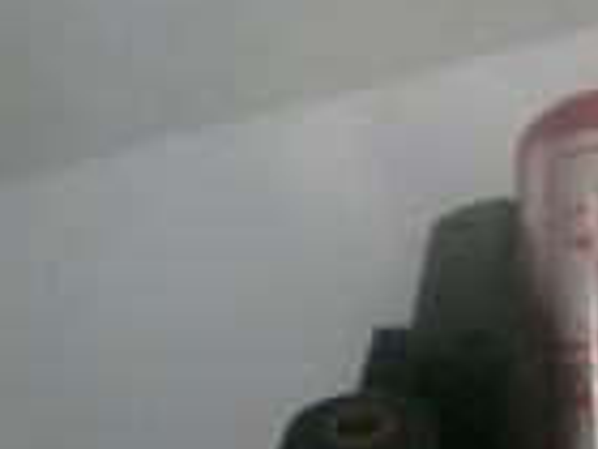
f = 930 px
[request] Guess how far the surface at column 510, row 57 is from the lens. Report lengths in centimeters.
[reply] 14.2 centimeters
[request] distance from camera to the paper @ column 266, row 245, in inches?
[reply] 5.5 inches
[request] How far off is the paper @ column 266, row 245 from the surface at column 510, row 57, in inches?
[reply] 1.8 inches
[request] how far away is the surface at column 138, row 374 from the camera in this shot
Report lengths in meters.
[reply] 0.137 meters
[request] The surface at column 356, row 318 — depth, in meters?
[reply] 0.132 meters
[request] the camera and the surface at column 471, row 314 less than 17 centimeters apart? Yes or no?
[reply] yes
